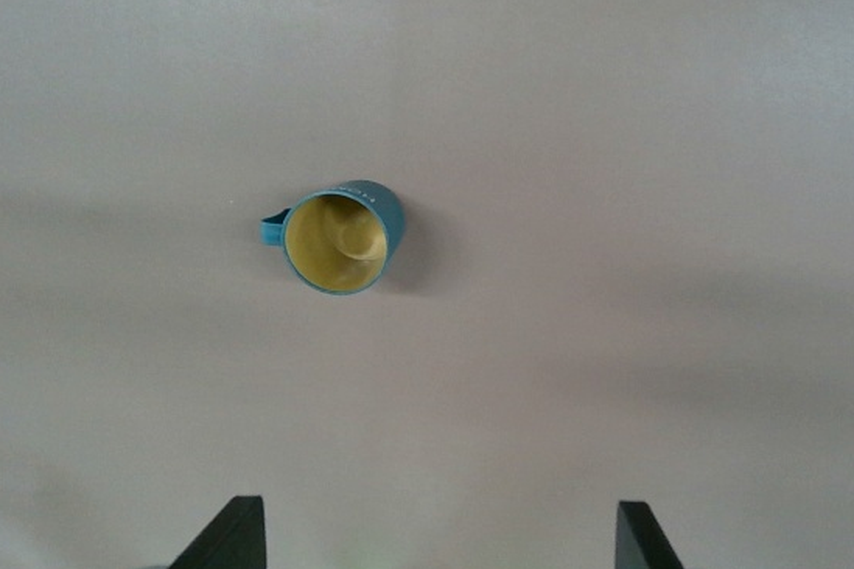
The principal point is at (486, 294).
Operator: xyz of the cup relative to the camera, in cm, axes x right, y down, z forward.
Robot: (-13.6, -5.3, 55.6)
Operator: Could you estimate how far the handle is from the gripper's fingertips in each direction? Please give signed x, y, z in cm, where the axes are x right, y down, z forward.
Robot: (-15.9, -11.7, 31.4)
